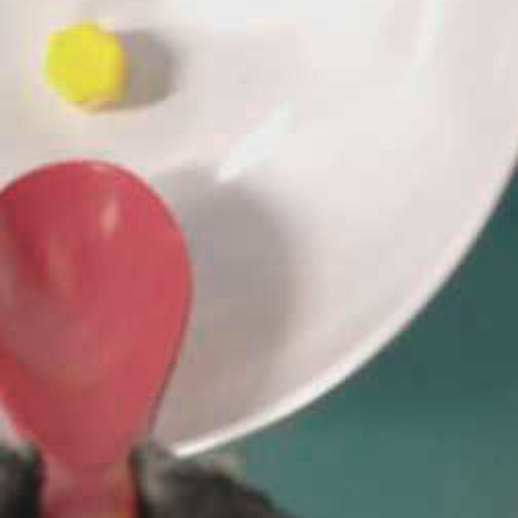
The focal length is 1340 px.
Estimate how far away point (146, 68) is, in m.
0.258
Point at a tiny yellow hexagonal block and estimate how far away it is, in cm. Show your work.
Location: (85, 56)
Endpoints: (86, 23), (86, 107)
Apparent size = 107 − 23 = 84 px
Actual size ≈ 1.5 cm
Distance from the camera = focal length × actual size ÷ apparent size = 1340 × 1.5 ÷ 84 = 23.9 cm
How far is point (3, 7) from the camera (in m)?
0.256
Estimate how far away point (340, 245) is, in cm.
22.1
